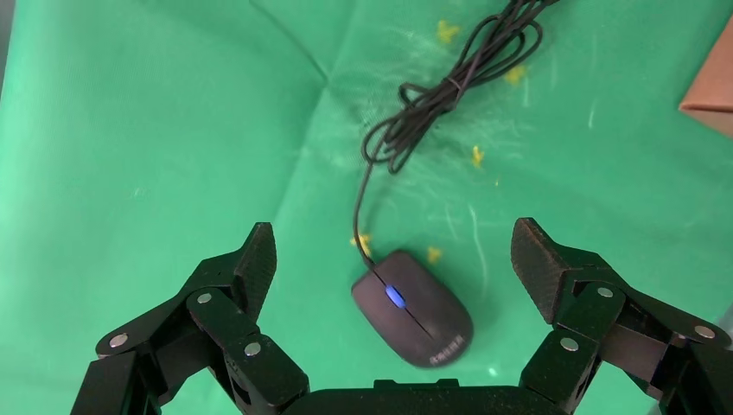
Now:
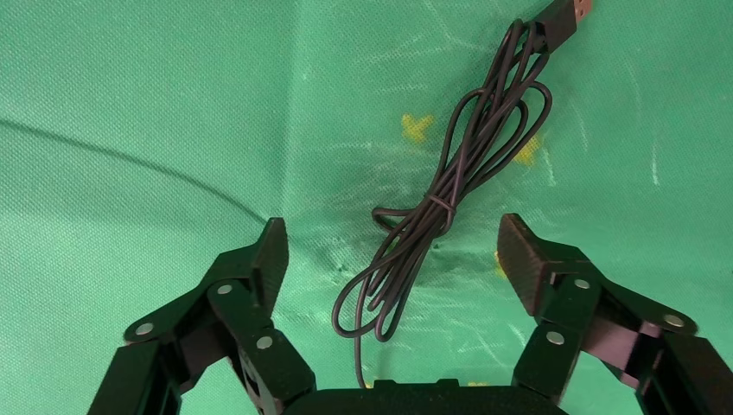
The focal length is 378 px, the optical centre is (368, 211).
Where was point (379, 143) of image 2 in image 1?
[418, 36]
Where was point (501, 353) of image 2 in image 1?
[458, 228]
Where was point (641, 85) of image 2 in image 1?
[599, 50]
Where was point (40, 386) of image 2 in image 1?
[101, 158]
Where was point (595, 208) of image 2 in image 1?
[547, 133]
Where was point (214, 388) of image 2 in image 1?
[240, 200]
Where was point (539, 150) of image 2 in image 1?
[523, 77]
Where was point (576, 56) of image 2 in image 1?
[564, 15]
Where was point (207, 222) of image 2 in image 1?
[276, 58]
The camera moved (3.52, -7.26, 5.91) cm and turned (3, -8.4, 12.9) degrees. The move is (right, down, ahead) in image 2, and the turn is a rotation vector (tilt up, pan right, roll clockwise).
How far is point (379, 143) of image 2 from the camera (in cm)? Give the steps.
In image 1: (418, 36)
Lens distortion: small
With the camera's turn undone = (418, 36) rotated by (-3, 8.4, -12.9) degrees = (435, 43)
Shift in y = 43 − 143 = -100 px
Pixels from centre = 43 − 211 = -168 px
Depth = (focal length × move down − pixels from centre × move ahead) ÷ shift = (378 × (-7.26) − (-168) × 5.91) ÷ (-100) = (-2744.28 − (-992.88)) ÷ (-100) = -1751.4 ÷ (-100) = 17.5 cm
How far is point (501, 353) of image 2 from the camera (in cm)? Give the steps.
In image 1: (458, 228)
Lens distortion: small
With the camera's turn undone = (458, 228) rotated by (-3, 8.4, -12.9) degrees = (523, 221)
Shift in y = 221 − 353 = -132 px
Pixels from centre = 221 − 211 = 10 px
Depth = (focal length × move down − pixels from centre × move ahead) ÷ shift = (378 × (-7.26) − 10 × 5.91) ÷ (-132) = (-2744.28 − 59.1) ÷ (-132) = -2803.38 ÷ (-132) = 21.2 cm
